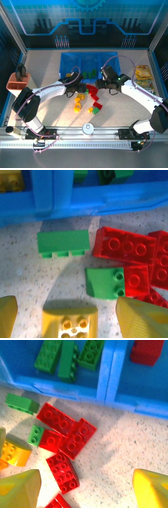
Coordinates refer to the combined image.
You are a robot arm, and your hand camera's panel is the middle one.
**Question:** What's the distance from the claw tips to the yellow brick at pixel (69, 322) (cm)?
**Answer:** 5.0 centimeters

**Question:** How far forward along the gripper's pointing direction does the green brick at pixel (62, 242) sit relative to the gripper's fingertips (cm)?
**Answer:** 4.7 centimeters

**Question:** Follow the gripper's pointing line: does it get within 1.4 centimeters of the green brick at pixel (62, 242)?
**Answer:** no

